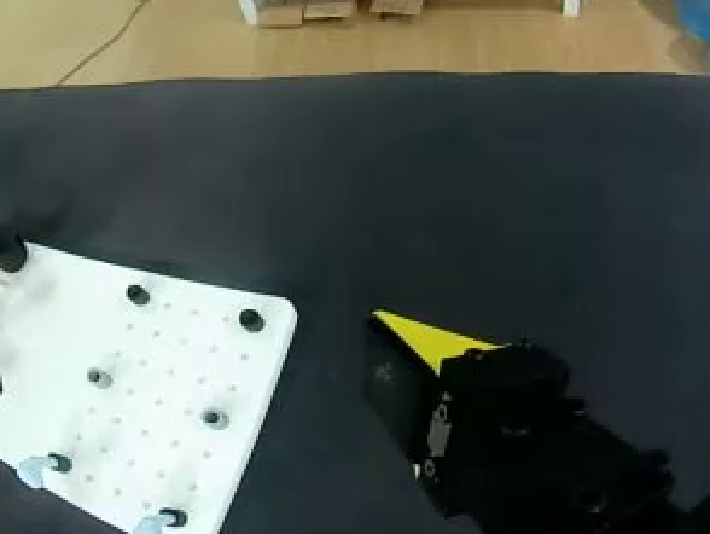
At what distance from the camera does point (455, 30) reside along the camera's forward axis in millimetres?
1473

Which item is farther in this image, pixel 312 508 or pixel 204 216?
pixel 204 216

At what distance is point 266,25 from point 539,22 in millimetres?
954

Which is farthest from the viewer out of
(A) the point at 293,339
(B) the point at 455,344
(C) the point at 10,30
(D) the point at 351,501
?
(C) the point at 10,30

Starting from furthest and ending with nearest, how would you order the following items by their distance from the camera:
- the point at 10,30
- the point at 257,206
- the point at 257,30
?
the point at 10,30, the point at 257,30, the point at 257,206

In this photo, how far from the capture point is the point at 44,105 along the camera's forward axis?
435 millimetres

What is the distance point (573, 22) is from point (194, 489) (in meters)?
1.638

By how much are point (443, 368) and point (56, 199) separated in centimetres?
38.8

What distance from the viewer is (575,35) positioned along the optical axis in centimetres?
137.8

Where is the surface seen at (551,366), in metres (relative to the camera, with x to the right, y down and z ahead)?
(0.035, 0.018, 0.084)

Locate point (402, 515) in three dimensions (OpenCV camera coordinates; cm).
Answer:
(3.2, 12.7, 23.9)

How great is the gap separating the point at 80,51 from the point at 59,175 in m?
1.836

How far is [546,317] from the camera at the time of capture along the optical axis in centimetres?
27.7

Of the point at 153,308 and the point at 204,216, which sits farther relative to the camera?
the point at 204,216

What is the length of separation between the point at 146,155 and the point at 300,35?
1.393 metres

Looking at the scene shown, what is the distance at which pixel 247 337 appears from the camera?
0.290 meters

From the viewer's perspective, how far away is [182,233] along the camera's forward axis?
0.337 meters

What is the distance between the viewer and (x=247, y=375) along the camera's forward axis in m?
0.278

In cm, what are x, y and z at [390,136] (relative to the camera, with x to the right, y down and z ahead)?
(2.6, -9.0, 35.3)

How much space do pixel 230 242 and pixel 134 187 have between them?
0.338ft

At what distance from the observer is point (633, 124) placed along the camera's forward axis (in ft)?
1.066

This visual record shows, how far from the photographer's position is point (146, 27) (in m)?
1.772

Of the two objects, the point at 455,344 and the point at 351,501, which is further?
the point at 351,501
